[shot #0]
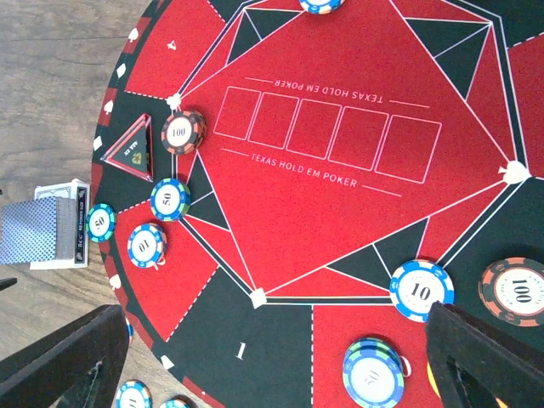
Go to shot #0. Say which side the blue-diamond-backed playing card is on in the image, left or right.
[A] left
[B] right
A
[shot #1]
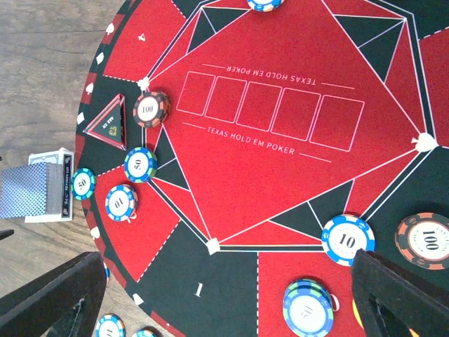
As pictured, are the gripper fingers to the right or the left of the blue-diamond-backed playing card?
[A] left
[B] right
B
